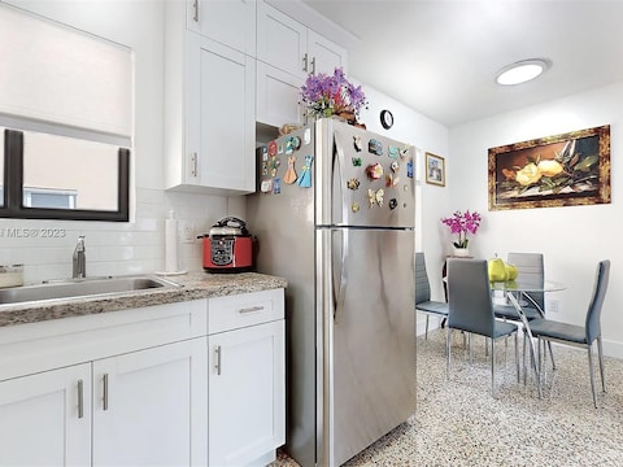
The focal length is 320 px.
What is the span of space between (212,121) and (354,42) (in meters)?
1.33

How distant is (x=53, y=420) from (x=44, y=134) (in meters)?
1.33

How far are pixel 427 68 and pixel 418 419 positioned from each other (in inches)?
107

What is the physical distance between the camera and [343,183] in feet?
5.04

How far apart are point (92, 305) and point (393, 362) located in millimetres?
1486

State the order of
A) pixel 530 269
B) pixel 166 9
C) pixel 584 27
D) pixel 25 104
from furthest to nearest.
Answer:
pixel 530 269, pixel 584 27, pixel 166 9, pixel 25 104

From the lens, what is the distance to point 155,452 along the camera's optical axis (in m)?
1.21

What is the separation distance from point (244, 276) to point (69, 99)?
1272mm

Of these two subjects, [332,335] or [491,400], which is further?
[491,400]

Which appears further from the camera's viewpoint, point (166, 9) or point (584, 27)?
point (584, 27)

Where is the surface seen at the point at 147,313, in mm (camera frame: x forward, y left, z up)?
(1191, 613, -299)

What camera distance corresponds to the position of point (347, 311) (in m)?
1.56

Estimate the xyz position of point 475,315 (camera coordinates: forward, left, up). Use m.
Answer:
(2.33, -1.21, -0.61)

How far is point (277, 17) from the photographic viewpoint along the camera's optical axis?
6.50 ft

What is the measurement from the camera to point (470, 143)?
3.99 meters

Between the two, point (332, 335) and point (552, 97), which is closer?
point (332, 335)

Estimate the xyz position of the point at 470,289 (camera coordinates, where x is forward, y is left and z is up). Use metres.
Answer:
(2.33, -1.18, -0.42)

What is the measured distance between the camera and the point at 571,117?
128 inches

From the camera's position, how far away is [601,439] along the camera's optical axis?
179 centimetres

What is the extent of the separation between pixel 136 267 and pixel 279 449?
1262mm

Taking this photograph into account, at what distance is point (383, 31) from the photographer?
2240mm

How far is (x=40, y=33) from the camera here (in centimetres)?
154

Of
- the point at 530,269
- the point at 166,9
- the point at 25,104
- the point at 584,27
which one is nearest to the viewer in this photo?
the point at 25,104
